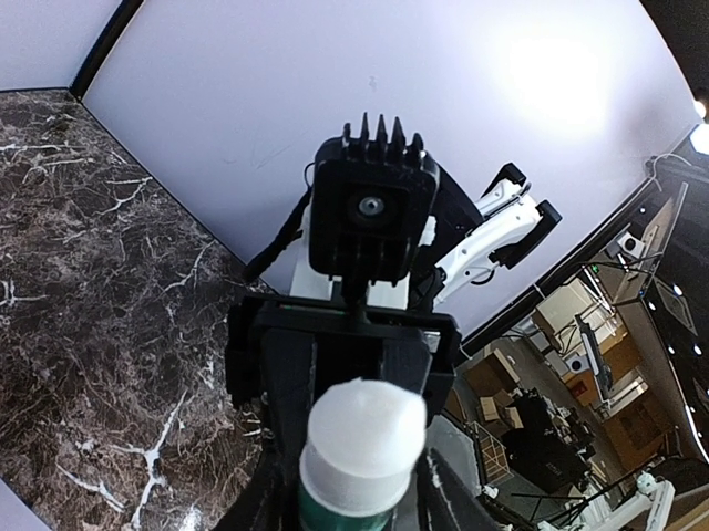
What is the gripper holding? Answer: A green object with a white top
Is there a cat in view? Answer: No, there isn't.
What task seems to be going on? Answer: Picking up or moving an object
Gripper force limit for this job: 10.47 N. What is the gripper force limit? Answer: The gripper force limit is 10.47 N.
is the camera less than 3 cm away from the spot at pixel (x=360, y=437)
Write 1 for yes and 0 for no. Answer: 0
